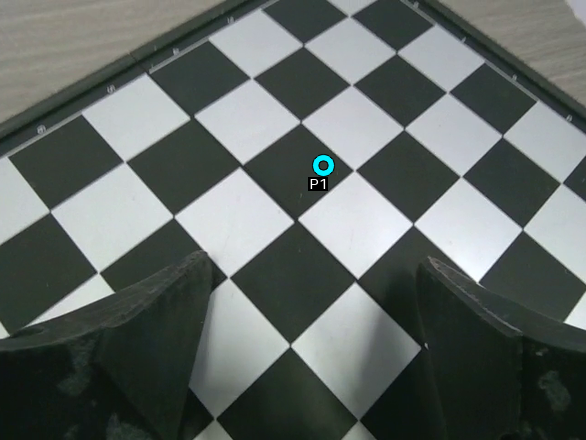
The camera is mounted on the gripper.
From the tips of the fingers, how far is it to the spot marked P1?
0.052 m.

